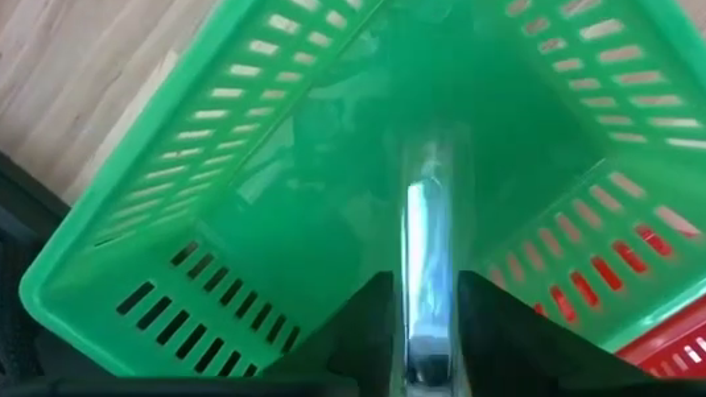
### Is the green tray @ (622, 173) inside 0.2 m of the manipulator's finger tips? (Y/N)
Y

